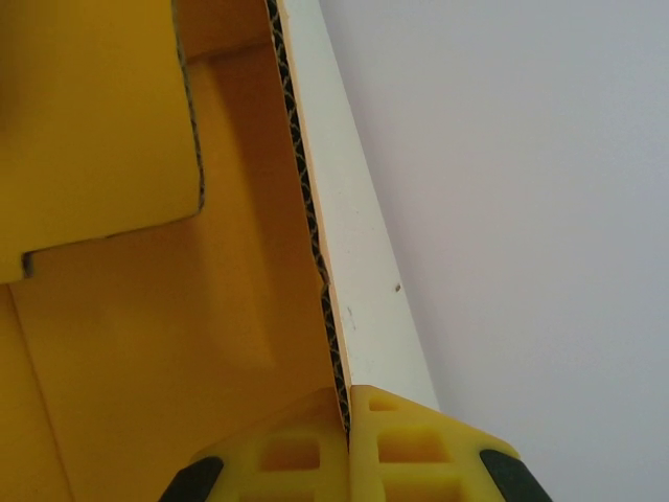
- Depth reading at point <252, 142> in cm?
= 12.3
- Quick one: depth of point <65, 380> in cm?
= 12.8
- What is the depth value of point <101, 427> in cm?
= 12.9
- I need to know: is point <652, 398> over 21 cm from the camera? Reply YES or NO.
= YES.
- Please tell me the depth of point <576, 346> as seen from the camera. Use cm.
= 38.7
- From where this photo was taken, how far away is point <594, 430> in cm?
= 40.3
